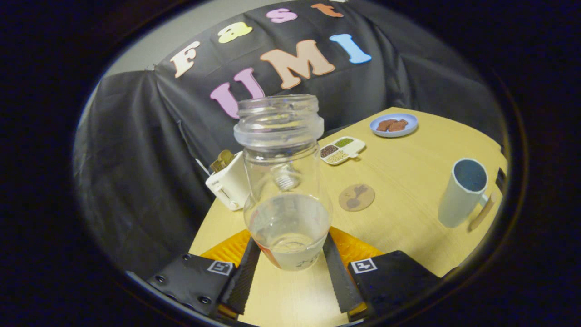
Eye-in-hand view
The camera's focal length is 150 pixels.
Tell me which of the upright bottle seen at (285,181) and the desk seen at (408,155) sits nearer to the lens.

The upright bottle.

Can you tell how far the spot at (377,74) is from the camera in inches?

24.1 inches.

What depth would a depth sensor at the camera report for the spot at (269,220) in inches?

3.4 inches.

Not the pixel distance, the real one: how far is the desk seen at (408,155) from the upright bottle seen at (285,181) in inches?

16.6 inches.

